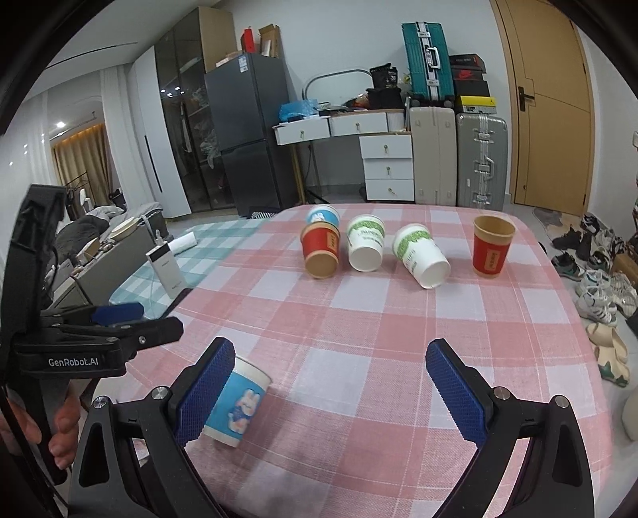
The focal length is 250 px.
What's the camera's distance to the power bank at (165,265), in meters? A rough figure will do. 0.57m
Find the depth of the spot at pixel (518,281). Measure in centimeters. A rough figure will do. 31cm
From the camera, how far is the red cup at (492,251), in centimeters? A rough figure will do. 30cm
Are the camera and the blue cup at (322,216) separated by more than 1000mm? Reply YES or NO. NO
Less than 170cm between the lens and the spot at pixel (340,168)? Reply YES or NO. NO
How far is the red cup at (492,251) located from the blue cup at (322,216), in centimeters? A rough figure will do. 32cm
